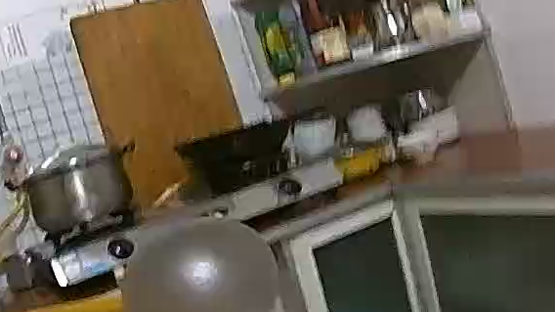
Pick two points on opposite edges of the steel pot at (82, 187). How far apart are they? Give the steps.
Actual span ≈ 23.4 cm
Opposite edges: (29, 201), (126, 172)
Span in pixels = √((126 - 29)² + (201 - 172)²) = 101 px
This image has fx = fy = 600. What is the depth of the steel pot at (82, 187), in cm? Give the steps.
Distance = focal length × actual span / span in pixels = 600 × 23.4 / 101 = 139.0 cm
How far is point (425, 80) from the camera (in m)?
1.856
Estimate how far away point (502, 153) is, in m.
1.315
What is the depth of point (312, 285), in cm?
131.9
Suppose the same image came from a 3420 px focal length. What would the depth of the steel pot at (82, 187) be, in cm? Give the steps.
Distance = focal length × actual span / span in pixels = 3420 × 23.4 / 101 = 792.4 cm
